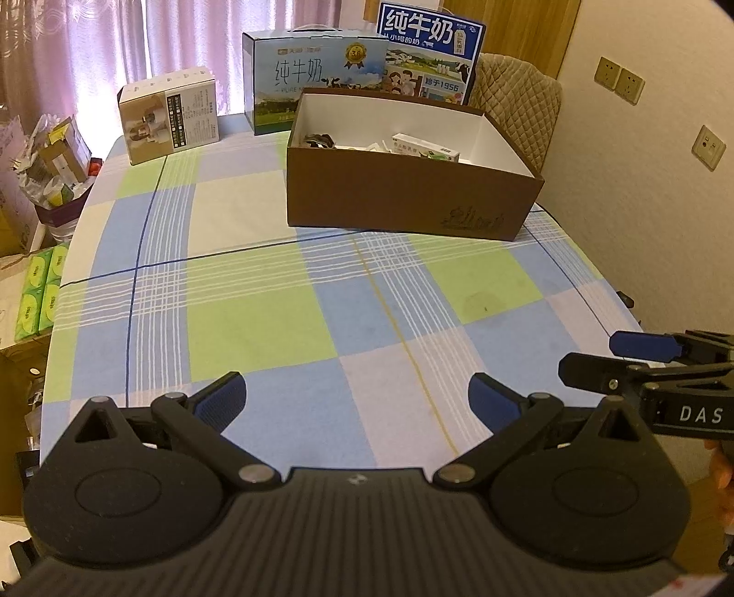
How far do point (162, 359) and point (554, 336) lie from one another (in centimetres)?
45.6

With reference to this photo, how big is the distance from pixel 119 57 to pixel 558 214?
187.2 centimetres

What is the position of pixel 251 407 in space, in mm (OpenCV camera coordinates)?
(-97, 104, 289)

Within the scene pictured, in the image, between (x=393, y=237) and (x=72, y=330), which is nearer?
(x=72, y=330)

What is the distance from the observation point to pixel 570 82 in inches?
31.25

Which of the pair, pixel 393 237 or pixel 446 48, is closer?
pixel 393 237

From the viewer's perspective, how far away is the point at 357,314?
1.227 feet

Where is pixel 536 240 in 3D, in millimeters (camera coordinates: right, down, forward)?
(293, -86, 506)

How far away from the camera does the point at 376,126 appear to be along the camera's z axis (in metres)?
0.579

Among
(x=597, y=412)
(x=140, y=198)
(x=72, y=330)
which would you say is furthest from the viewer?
(x=140, y=198)

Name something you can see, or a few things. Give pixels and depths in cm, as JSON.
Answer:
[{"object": "checked tablecloth", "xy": [257, 322], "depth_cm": 35.2}, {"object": "white product box", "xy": [170, 115], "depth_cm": 48.7}, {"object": "brown cardboard box", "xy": [404, 198], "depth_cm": 42.2}]

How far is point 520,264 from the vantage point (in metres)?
0.460

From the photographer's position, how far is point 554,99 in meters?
0.839

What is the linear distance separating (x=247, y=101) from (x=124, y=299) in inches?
18.53

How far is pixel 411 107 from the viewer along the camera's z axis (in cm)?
55.1

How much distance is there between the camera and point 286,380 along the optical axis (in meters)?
0.312

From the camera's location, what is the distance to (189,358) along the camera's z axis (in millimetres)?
312

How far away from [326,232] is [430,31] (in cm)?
52.6
